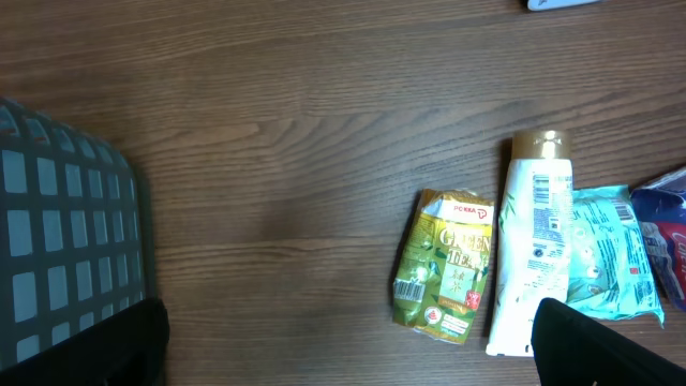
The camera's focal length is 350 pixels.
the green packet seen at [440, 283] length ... 0.127 meters
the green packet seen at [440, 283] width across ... 0.075 meters
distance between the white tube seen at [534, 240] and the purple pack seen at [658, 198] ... 0.111 meters
